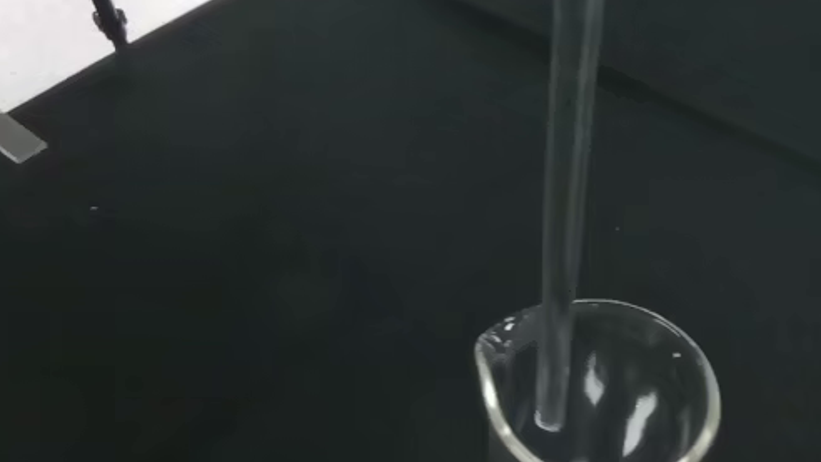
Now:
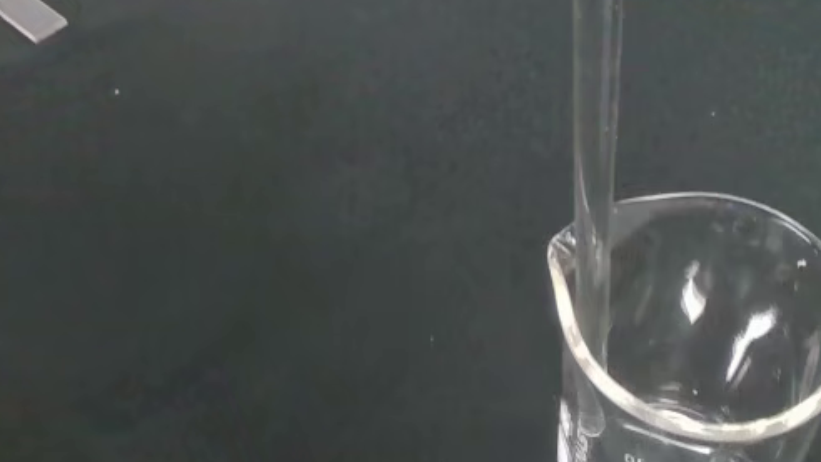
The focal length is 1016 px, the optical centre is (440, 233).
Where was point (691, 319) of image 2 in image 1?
[593, 403]
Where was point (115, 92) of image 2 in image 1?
[94, 208]
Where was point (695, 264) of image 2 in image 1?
[593, 356]
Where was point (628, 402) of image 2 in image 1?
out of view
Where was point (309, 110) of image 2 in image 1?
[267, 225]
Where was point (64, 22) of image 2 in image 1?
[44, 145]
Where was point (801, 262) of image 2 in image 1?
[676, 354]
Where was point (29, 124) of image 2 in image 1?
[13, 237]
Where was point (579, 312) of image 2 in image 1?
[504, 398]
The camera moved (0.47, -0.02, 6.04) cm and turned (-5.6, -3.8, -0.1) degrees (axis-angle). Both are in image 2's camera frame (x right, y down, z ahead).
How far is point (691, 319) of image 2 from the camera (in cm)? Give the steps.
In image 1: (593, 403)
Lens distortion: small
With the camera's turn undone = (593, 403) rotated by (5.6, 3.8, 0.1) degrees = (660, 304)
Disparity in x = 660 - 691 = -31 px
Pixels from centre = 660 - 440 = 220 px
Depth = (focal length · move right - pixels from centre · move ahead) / disparity = (1016 · 0.47 - 220 · 6.04) / (-31) = (477.52 - 1328.8) / (-31) = -851.28 / (-31) = 27.5 cm
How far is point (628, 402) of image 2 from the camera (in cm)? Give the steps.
In image 1: out of view, so can't triangulate
Estimated depth ≈ 22.1 cm
